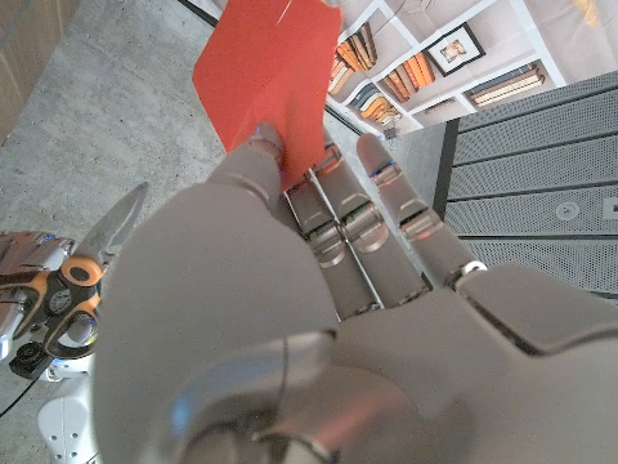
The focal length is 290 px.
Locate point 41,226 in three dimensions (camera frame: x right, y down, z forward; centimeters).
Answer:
(-56.8, -1.0, 65.6)

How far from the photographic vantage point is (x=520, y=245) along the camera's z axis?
118.5cm

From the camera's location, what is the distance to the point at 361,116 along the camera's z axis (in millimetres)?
990

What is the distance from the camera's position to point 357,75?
0.82m

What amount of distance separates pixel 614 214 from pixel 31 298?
60.33 inches

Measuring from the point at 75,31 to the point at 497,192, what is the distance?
5.195 ft

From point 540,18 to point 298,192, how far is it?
67.1 centimetres

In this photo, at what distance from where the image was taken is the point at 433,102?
31.43 inches

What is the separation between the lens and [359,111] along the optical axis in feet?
3.16

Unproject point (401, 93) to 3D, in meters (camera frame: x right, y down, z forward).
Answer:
(0.267, -0.364, 0.815)

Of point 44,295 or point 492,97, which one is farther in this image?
point 492,97

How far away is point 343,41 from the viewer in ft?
2.37

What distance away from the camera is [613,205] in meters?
0.99

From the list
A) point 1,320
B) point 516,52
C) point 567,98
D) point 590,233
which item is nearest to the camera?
point 1,320

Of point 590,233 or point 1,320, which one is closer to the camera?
point 1,320

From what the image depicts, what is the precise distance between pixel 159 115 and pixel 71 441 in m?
0.66

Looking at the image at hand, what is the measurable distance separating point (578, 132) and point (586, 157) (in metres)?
0.12

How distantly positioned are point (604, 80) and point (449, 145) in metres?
0.65

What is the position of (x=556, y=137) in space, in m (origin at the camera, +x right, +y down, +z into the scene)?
(1.089, -0.381, 1.192)

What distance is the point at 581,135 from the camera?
3.687 feet

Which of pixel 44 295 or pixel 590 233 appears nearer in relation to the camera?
pixel 44 295

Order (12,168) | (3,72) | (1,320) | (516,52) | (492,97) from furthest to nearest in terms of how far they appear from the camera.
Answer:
1. (492,97)
2. (12,168)
3. (516,52)
4. (3,72)
5. (1,320)

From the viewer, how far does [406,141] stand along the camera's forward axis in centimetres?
144.7
